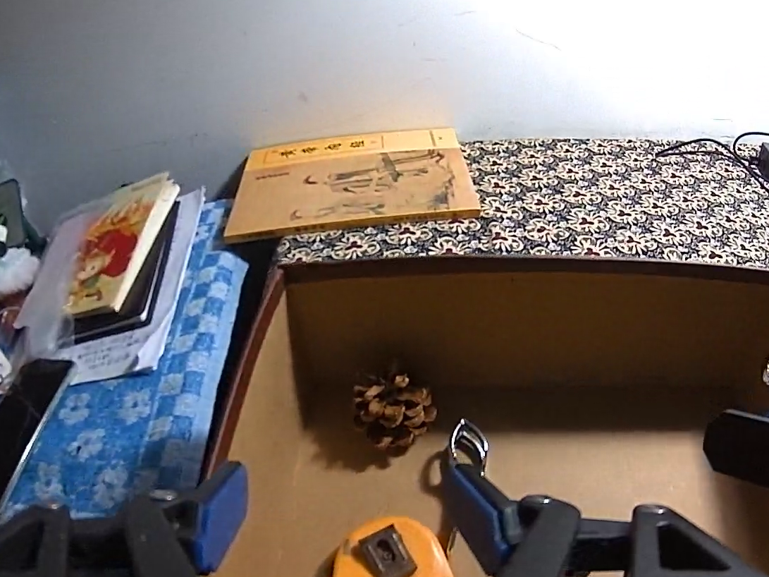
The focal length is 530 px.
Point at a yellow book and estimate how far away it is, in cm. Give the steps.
Pixel: (355, 184)
Opposite edges: (235, 195), (468, 170)
Size in the image = sqrt((468 - 235)^2 + (195 - 170)^2) = 234 px
Actual size ≈ 25.3 cm
Distance from the camera = focal length * actual size / size in the image = 530 * 25.3 / 234 = 57.3 cm
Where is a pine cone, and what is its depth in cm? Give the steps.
Pixel: (394, 410)
Opposite edges: (366, 381), (419, 435)
Size in the image = sqrt((419 - 366)^2 + (435 - 381)^2) = 76 px
Actual size ≈ 4.6 cm
Distance from the camera = focal length * actual size / size in the image = 530 * 4.6 / 76 = 32.1 cm
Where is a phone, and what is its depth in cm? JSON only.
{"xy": [13, 438], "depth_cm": 38.1}
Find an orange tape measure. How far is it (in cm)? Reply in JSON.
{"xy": [392, 568], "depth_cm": 25.4}
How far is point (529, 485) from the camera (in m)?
0.294
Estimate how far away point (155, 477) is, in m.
0.351
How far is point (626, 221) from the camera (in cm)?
45.9
